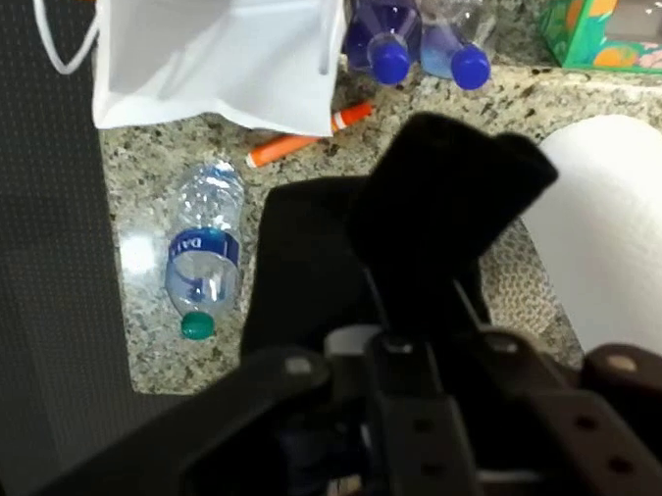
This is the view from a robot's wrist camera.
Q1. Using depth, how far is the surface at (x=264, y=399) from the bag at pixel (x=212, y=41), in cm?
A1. That's roughly 45.0 centimetres.

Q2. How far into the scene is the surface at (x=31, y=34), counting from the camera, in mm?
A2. 1569 millimetres.

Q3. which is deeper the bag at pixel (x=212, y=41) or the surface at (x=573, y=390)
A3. The bag at pixel (x=212, y=41), it's more distant.

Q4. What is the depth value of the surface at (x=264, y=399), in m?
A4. About 0.111 metres.

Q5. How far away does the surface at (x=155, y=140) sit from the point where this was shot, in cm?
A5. Depth: 68.3 centimetres.

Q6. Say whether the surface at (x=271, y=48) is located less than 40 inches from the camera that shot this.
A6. Yes.

